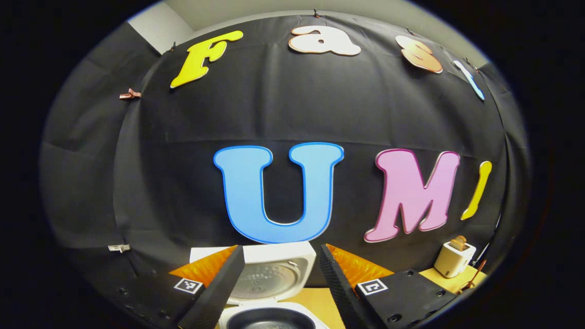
The rice cooker at <268, 271> sits 0.25 m from the camera.
The spot at pixel <288, 68> sits 0.41 m from the camera.
The spot at pixel <307, 205> sits 0.40 m from the camera.
The spot at pixel <302, 200> sits 0.41 m from the camera.
The spot at pixel <252, 54> sits 0.42 m from the camera.
The spot at pixel <181, 97> sits 0.43 m from the camera.
The distance from the camera to the spot at pixel <194, 115> is 0.43 m.
The spot at pixel <366, 79> sits 0.39 m from the camera.
